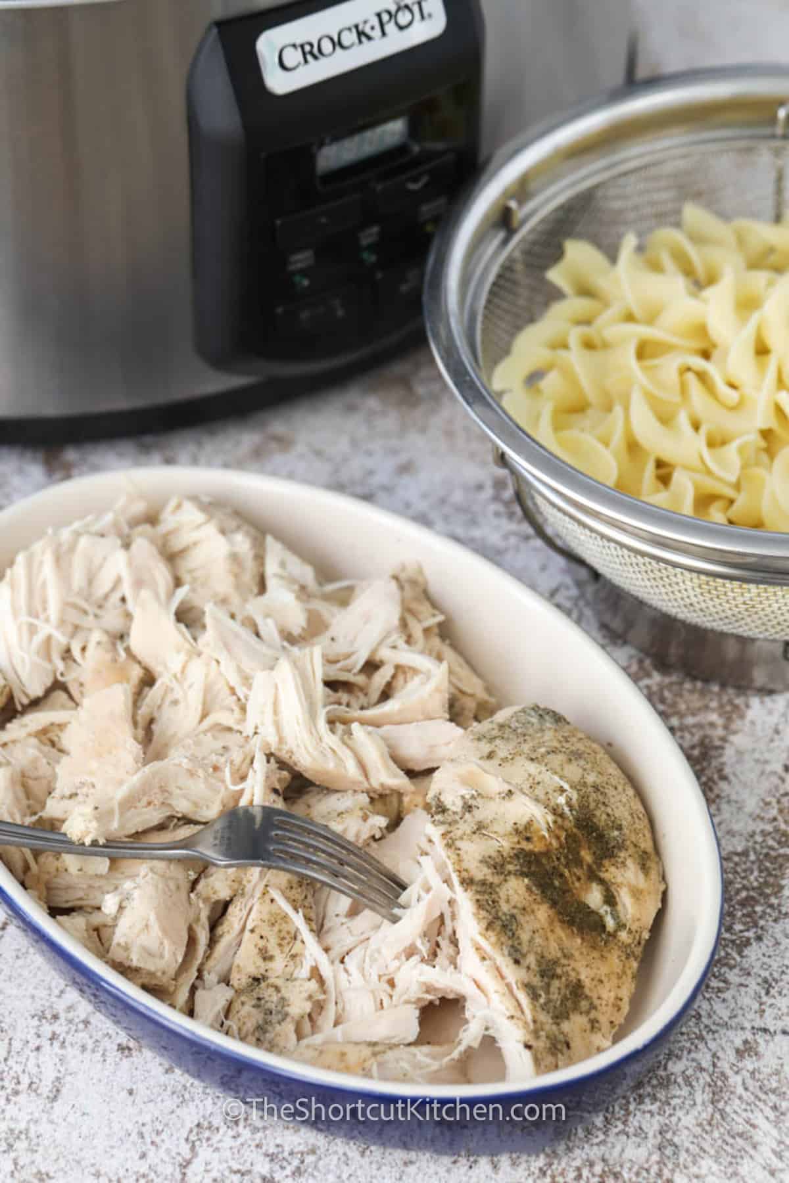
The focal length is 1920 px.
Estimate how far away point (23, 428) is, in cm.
87.5
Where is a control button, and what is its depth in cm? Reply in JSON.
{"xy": [318, 223], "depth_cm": 82.9}
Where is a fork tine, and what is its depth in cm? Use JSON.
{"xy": [336, 869], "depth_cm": 67.1}
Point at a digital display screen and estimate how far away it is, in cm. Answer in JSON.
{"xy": [362, 146], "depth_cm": 82.7}
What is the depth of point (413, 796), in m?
0.72
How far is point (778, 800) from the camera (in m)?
0.76
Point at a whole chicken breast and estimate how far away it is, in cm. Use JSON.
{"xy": [546, 884], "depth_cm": 65.9}
